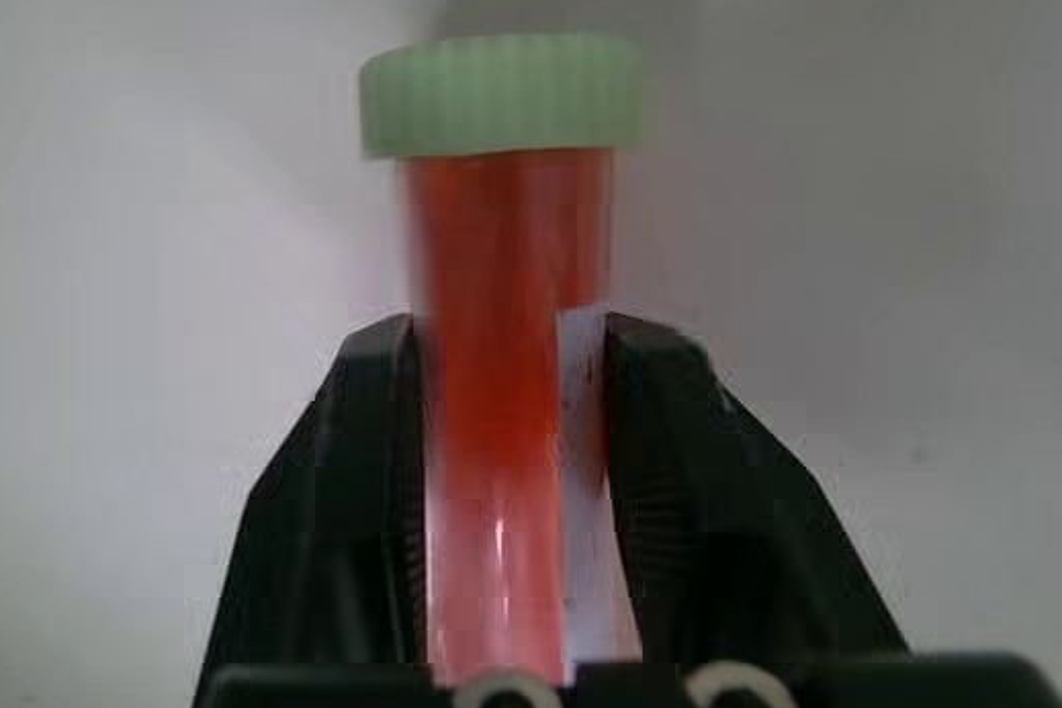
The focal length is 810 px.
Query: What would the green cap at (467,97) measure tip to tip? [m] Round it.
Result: I make the green cap at (467,97) about 0.03 m.
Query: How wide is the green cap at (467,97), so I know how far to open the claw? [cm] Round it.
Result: About 1 cm.
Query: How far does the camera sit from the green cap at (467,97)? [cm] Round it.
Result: The depth is 8 cm.
